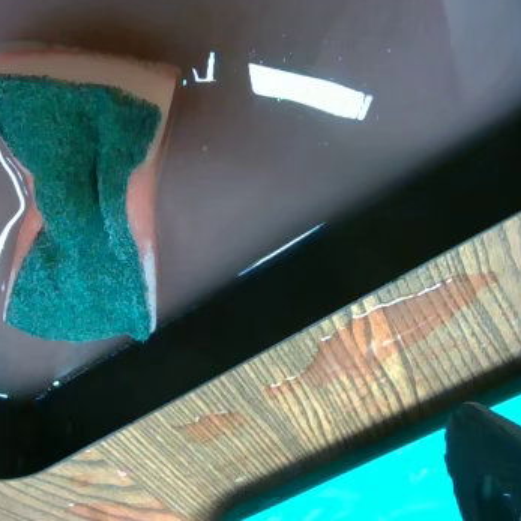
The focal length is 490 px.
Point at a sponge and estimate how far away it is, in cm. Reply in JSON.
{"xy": [78, 102], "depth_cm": 12.1}
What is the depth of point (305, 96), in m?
0.158
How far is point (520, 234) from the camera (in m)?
0.209
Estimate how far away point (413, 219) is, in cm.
16.8
